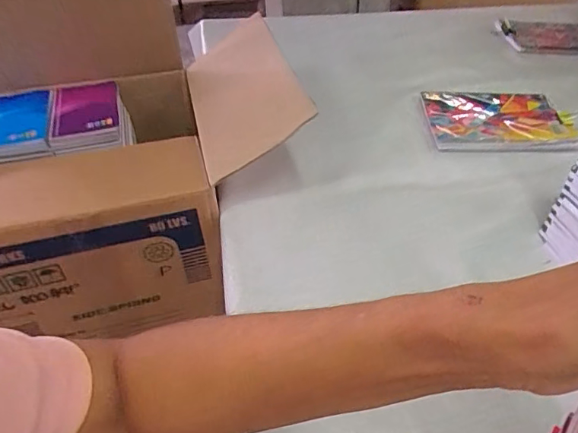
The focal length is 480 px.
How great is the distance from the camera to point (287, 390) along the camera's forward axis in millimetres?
223

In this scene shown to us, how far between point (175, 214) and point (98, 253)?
0.305ft

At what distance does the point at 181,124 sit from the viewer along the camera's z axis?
74.5 centimetres

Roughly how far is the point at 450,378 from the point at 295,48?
789 mm

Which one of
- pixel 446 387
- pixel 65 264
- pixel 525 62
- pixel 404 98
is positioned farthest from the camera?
pixel 525 62

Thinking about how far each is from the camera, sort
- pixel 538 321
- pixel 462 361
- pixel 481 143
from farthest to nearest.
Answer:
pixel 481 143 > pixel 462 361 > pixel 538 321

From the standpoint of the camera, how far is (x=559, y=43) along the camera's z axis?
83.6 cm

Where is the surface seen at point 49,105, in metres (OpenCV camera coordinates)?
(-0.312, -0.146, 0.647)

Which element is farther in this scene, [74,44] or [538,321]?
[74,44]

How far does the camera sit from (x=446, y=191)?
22.41 inches

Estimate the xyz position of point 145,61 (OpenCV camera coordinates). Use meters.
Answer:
(-0.197, -0.216, 0.673)

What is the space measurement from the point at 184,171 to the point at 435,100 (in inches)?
14.93

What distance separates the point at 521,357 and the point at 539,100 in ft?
2.117

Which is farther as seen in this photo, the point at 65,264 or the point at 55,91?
the point at 55,91

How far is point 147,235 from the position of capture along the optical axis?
53.1 centimetres

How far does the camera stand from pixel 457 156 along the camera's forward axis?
0.612m

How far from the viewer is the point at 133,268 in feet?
1.826

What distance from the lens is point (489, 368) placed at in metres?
0.168

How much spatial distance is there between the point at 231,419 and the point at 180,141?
16.36 inches

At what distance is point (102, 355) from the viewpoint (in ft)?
0.965

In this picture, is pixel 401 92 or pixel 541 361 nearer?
pixel 541 361

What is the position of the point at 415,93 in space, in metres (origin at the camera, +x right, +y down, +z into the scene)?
(0.197, -0.192, 0.725)

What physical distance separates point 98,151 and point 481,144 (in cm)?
49.2
